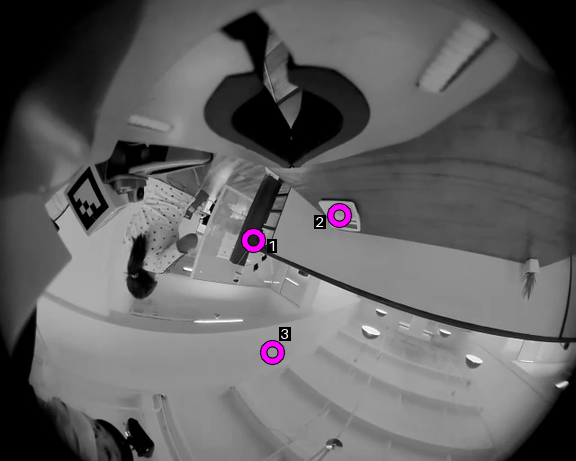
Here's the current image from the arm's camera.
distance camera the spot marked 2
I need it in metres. 0.45 meters
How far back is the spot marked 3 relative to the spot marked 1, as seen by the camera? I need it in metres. 0.55 meters
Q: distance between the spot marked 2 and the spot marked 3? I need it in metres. 2.70 meters
